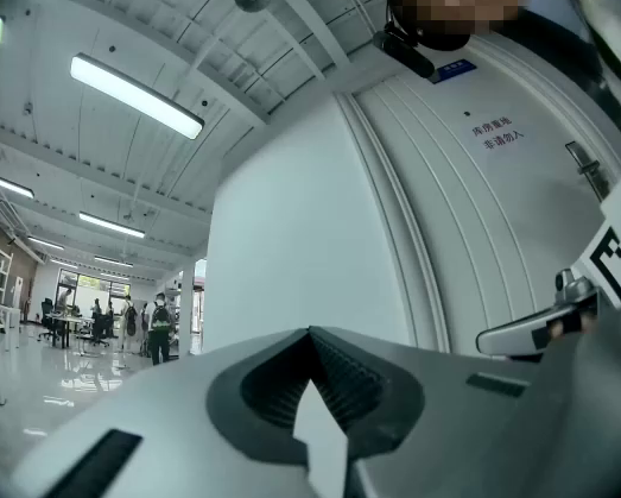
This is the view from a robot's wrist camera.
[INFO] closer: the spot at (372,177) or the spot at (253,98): The spot at (372,177)
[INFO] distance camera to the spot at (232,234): 127 cm
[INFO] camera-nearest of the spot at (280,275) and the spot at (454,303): The spot at (454,303)
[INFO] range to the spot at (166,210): 251 cm
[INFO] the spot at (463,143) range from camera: 49 cm
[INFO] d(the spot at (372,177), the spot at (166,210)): 328 cm
